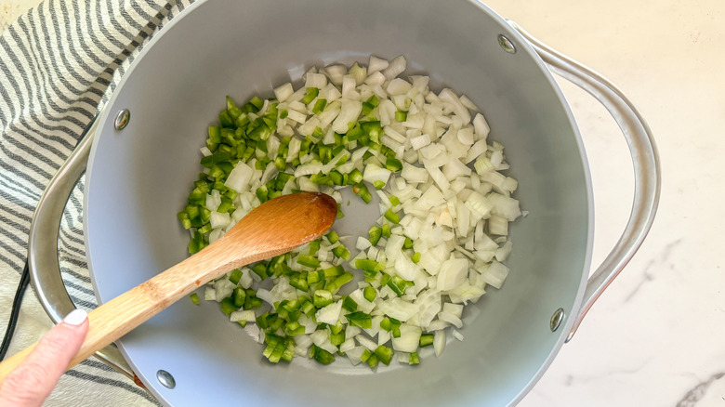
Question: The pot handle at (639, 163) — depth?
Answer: about 15.6 in

